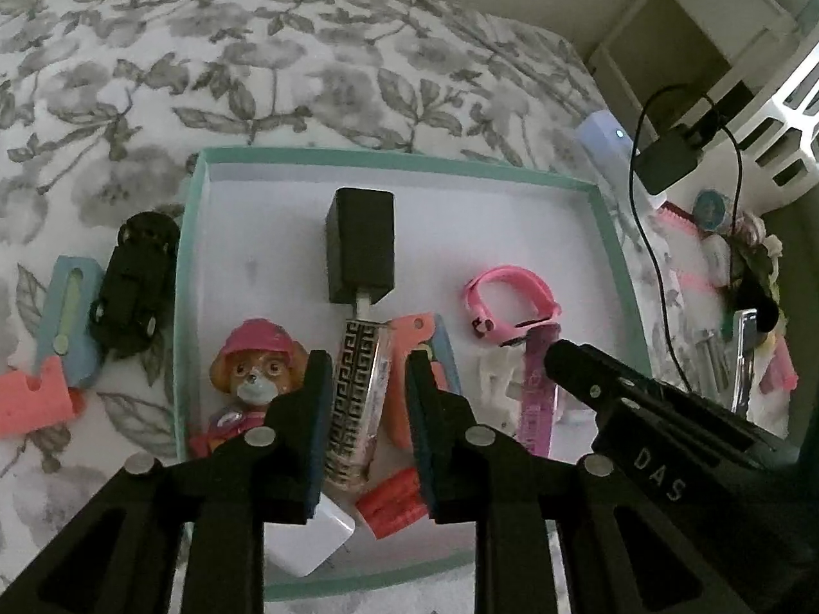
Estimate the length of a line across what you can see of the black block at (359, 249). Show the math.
Actual size ≈ 5.7 cm
Edges: (359, 188), (359, 301)
Apparent size = 301 − 188 = 113 px
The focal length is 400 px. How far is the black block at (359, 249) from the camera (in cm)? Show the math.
Depth = focal length × actual size / apparent size = 400 × 5.7 / 113 = 20.2 cm
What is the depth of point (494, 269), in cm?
23.1
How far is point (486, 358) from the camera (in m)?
0.21
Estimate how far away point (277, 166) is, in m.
0.22
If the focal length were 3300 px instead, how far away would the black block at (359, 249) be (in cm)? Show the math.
Depth = focal length × actual size / apparent size = 3300 × 5.7 / 113 = 166.5 cm
